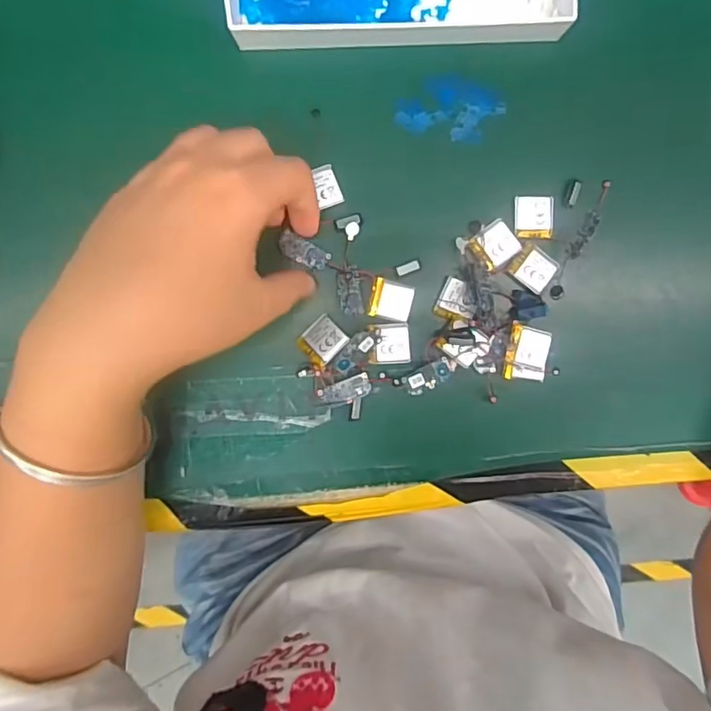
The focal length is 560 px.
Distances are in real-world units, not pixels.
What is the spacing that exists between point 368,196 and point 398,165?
0.078 feet

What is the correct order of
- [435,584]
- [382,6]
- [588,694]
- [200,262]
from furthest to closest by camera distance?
[435,584], [382,6], [588,694], [200,262]

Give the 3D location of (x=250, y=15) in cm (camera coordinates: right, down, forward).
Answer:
(-5.4, -17.9, 28.8)

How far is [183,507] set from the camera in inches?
12.53

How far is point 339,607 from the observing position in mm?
365

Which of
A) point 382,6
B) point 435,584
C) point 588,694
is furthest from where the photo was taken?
point 435,584

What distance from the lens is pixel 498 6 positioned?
28.2cm

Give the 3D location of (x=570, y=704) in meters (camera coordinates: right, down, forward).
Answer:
(0.097, 0.155, 0.249)

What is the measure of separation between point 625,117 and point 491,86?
77mm

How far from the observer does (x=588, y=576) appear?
0.443 meters

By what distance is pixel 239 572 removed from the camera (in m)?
0.474

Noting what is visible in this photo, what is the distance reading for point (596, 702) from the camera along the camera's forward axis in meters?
0.247

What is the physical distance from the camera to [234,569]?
0.476 m

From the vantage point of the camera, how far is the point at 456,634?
1.005 feet

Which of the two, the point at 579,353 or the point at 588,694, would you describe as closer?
the point at 588,694

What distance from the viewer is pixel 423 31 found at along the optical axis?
287 millimetres

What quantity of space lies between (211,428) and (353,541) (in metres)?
0.168

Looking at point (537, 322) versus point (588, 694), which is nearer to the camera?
point (588, 694)

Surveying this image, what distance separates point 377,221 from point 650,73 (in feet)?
0.572

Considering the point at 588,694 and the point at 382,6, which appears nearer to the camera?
the point at 588,694

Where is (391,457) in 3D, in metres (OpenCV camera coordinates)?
(0.022, 0.057, 0.316)

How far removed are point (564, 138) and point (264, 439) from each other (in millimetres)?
235

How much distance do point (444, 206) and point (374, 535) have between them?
0.251 metres
